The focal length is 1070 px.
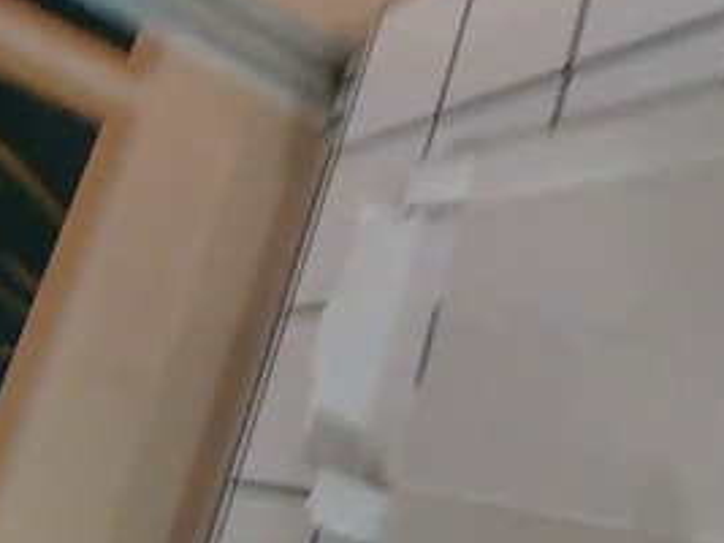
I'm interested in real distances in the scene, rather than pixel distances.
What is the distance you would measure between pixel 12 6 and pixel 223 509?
0.32m

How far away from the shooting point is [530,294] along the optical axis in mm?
432

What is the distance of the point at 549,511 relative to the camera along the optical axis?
373mm

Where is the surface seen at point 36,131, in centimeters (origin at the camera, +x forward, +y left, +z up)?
(65.7, 19.1, 8.1)

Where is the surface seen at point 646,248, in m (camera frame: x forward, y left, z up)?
(0.383, -0.103, 0.008)

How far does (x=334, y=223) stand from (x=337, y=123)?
0.10m

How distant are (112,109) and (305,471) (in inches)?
11.05

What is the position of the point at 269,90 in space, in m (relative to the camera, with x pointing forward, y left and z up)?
(0.735, 0.060, 0.120)

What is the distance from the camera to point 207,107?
715 millimetres

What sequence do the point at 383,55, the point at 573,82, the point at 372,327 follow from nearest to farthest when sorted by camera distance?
1. the point at 573,82
2. the point at 372,327
3. the point at 383,55

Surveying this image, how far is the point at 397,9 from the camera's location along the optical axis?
25.52 inches

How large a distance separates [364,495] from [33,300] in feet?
0.90

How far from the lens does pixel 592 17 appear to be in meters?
0.47

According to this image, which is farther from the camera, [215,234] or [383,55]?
[215,234]

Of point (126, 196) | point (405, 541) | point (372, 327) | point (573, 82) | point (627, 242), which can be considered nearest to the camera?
point (627, 242)

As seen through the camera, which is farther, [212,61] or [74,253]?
[212,61]

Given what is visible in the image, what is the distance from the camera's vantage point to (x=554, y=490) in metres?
0.37

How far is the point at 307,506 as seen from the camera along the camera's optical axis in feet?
1.68

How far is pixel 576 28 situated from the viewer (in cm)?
48.0

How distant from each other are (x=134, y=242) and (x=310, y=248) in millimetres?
125

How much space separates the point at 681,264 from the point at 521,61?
17.4 cm

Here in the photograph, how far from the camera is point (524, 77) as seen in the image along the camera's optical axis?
1.636ft

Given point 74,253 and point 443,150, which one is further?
point 74,253
